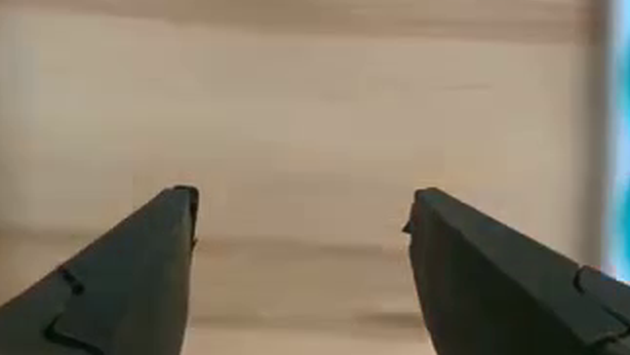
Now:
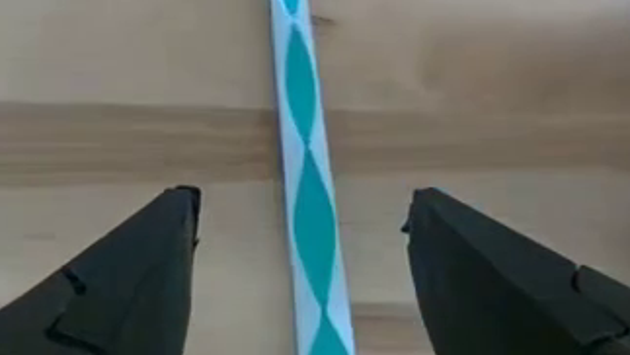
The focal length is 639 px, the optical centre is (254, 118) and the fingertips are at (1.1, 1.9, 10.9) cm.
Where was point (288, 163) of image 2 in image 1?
[616, 32]
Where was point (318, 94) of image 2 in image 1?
out of view
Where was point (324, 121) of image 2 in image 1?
out of view
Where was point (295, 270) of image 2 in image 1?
[616, 129]
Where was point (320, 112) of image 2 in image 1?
out of view
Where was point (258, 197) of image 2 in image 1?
[575, 60]
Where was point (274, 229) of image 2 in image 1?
[585, 92]
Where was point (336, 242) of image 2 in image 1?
out of view
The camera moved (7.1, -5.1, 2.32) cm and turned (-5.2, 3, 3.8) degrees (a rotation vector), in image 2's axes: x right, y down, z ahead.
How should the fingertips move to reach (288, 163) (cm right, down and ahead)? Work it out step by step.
Match in image 1: (616, 32)
Lens distortion: small
With the camera's turn undone = (616, 32) rotated by (5.2, -3, -3.8) degrees = (571, -47)
Disparity in x = 571 - 288 = 283 px
Pixels from centre = 571 - 254 = 317 px
Depth = (focal length * move right - pixels from centre * move ahead) / disparity = (639 * 7.1 - 317 * 2.32) / 283 = (4536.9 - 735.44) / 283 = 3801.46 / 283 = 13.4 cm
Right of the camera = (x - centre x) * depth / focal length = (288 - 254) * 13.4 / 639 = 0.7 cm
Down from the camera = (y - centre y) * depth / focal length = (163 - 118) * 13.4 / 639 = 0.9 cm
From the fingertips = (right, down, depth) - fingertips = (0.7, 0.9, 13.4) - (1.1, 1.9, 10.9) = (-0.4, -1.0, 2.5) cm
Between the fingers? no
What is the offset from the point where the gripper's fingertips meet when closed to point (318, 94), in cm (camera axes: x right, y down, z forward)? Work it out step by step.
Match in image 1: out of view, so can't triangulate
Depth by eye ~ 12.5 cm
Right of the camera = (x - centre x) * depth / focal length = (318 - 254) * 12.5 / 639 = 1.3 cm
Down from the camera = (y - centre y) * depth / focal length = (94 - 118) * 12.5 / 639 = -0.5 cm
From the fingertips = (right, down, depth) - fingertips = (1.3, -0.5, 12.5) - (1.1, 1.9, 10.9) = (0.2, -2.4, 1.6) cm
Between the fingers? no
